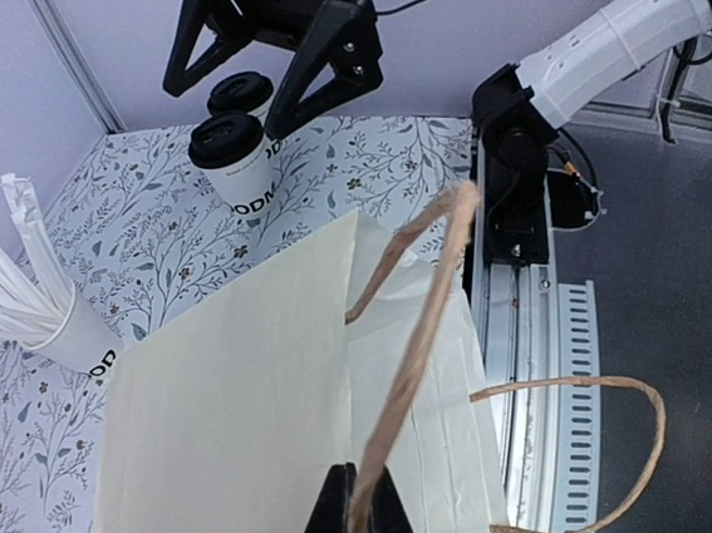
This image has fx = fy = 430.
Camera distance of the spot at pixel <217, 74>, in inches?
Depth: 25.8 inches.
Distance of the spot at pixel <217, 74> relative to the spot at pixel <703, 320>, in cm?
My estimate is 77.6 centimetres.
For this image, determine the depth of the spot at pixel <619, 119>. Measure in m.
Looks like 0.523 metres.
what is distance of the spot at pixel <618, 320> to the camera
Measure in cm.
That's 36.6 centimetres.
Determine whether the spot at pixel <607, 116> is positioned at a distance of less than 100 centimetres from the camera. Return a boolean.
true
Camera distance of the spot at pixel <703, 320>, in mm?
The spot at pixel <703, 320> sits about 342 millimetres away.
